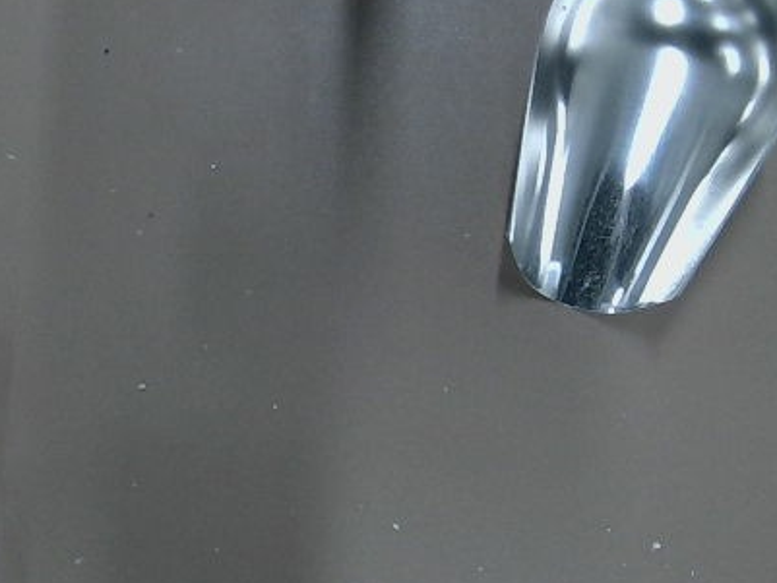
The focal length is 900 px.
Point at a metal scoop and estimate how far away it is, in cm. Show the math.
Pixel: (677, 37)
Endpoints: (545, 30), (764, 154)
Span in pixels = √((764 − 545)² + (154 − 30)²) = 252 px
True span ≈ 9.5 cm
Distance from the camera = focal length × true span / span in pixels = 900 × 9.5 / 252 = 33.9 cm
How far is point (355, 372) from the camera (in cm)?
36.8
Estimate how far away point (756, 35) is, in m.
0.34
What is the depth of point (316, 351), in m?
0.37
